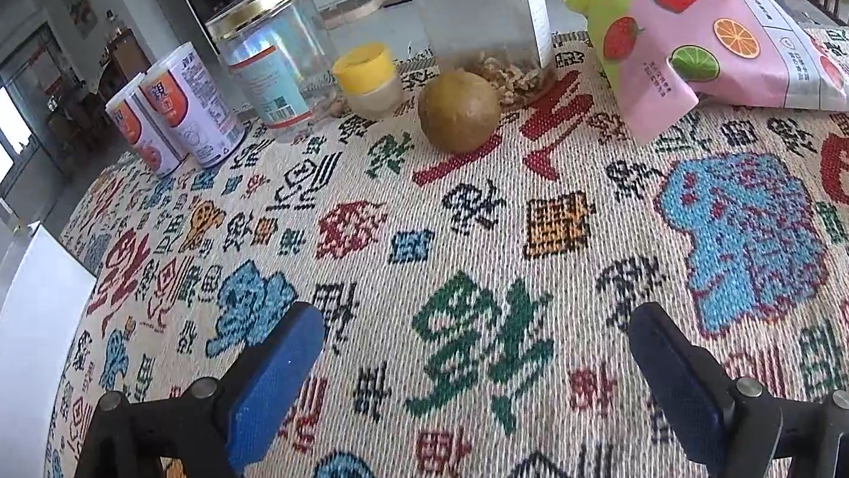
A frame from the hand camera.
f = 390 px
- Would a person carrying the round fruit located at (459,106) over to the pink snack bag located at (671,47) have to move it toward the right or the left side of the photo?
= right
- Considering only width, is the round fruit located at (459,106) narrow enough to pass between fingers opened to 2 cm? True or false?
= false
